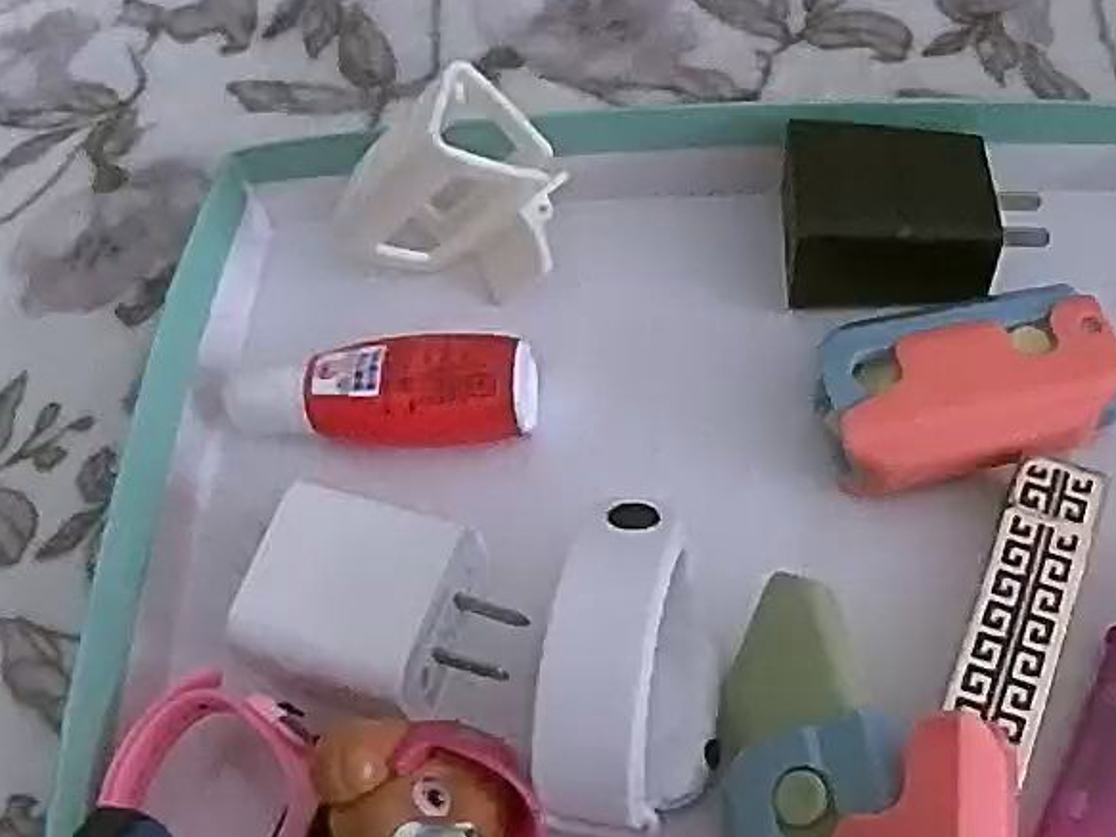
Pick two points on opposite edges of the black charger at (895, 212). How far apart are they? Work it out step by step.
Real size ≈ 5.3 cm
Edges: (781, 212), (1002, 212)
Size in pixels = 1002 - 781 = 221 px
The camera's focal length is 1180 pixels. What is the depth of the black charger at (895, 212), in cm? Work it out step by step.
Depth = focal length * real size / size in pixels = 1180 * 5.3 / 221 = 28.3 cm
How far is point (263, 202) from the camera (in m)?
0.311
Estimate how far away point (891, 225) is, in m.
0.268
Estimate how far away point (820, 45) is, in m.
0.343
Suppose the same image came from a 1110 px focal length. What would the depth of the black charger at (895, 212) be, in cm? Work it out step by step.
Depth = focal length * real size / size in pixels = 1110 * 5.3 / 221 = 26.6 cm
